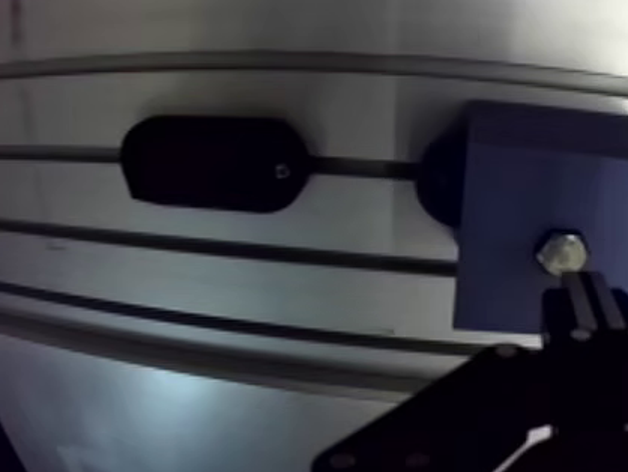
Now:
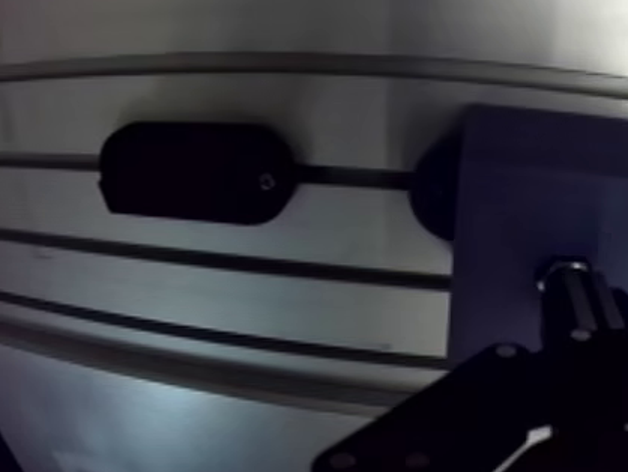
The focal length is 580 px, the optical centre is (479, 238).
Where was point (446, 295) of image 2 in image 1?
[452, 280]
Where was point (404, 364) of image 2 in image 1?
[407, 349]
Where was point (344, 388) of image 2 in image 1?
[349, 374]
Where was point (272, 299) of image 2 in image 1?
[282, 286]
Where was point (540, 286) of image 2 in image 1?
[539, 258]
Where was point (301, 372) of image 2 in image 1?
[307, 358]
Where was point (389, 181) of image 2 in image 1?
[396, 172]
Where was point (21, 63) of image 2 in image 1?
[44, 60]
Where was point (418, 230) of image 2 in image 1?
[424, 218]
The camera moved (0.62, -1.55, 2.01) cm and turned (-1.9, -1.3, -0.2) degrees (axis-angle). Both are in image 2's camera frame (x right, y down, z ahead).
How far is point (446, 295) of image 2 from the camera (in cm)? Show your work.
In image 1: (452, 280)
Lens distortion: small
Without the rotation = (452, 280) rotated by (1.9, 1.3, 0.2) degrees = (465, 261)
Parallax in y = 261 − 295 = -34 px
Pixels from centre = 261 − 238 = 23 px
Depth = (focal length × move down − pixels from centre × move ahead) / parallax = (580 × (-1.55) − 23 × 2.01) / (-34) = (-899 − 46.23) / (-34) = -945.23 / (-34) = 27.8 cm
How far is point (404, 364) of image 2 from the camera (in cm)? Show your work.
In image 1: (407, 349)
Lens distortion: small
Without the rotation = (407, 349) rotated by (1.9, 1.3, 0.2) degrees = (420, 329)
Parallax in y = 329 − 364 = -35 px
Pixels from centre = 329 − 238 = 91 px
Depth = (focal length × move down − pixels from centre × move ahead) / parallax = (580 × (-1.55) − 91 × 2.01) / (-35) = (-899 − 182.91) / (-35) = -1081.91 / (-35) = 30.9 cm
